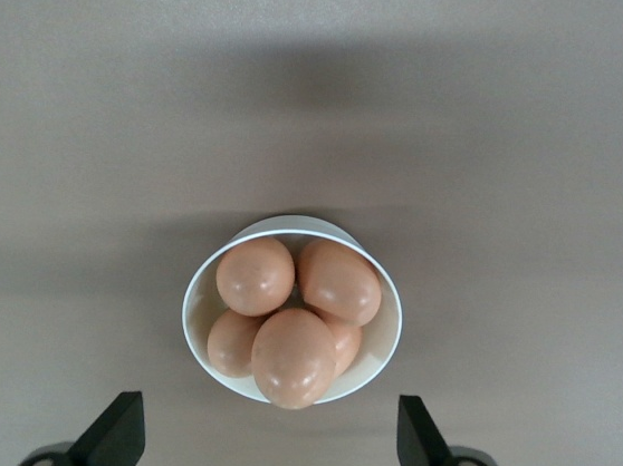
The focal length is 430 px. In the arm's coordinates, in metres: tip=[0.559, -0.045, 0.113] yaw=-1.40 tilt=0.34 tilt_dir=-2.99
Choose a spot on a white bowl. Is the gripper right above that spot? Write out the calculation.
White bowl: pixel (202, 307)
Spot straight below the gripper: (280, 321)
Gap right in the picture: about -0.047 m
Gap up in the picture: about -0.014 m (measured parallel to the ground, though from here the point appears above the landing spot)
Picture right, in the arm's axes = (cos(yaw), sin(yaw)) = (cos(-1.40), sin(-1.40)) = (0.170, -0.985)
Picture up, in the arm's axes = (-sin(yaw), cos(yaw)) = (0.985, 0.170)
Move = gap right * picture right + gap up * picture up = -0.047 * (0.170, -0.985) + (-0.014) * (0.985, 0.170) = (-0.022, 0.044) m
New position = tip + move = (0.559, -0.045) + (-0.022, 0.044) = (0.537, -0.001) m
Distance to move = sqrt((-0.022)^2 + 0.044^2) = 0.049 m
Lined up (within 0.02 m)? 0.049 >= 0.02, so no
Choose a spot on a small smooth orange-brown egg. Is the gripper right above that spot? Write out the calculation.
Small smooth orange-brown egg: pixel (257, 270)
Spot straight below the gripper: (280, 321)
Gap right in the picture: about -0.012 m
Gap up in the picture: about 0.020 m
Picture right, in the arm's axes = (cos(yaw), sin(yaw)) = (cos(-1.40), sin(-1.40)) = (0.170, -0.985)
Picture up, in the arm's axes = (-sin(yaw), cos(yaw)) = (0.985, 0.170)
Move = gap right * picture right + gap up * picture up = -0.012 * (0.170, -0.985) + 0.020 * (0.985, 0.170) = (0.018, 0.015) m
New position = tip + move = (0.559, -0.045) + (0.018, 0.015) = (0.577, -0.030) m
Distance to move = sqrt(0.018^2 + 0.015^2) = 0.023 m
Lined up (within 0.02 m)? 0.023 >= 0.02, so no
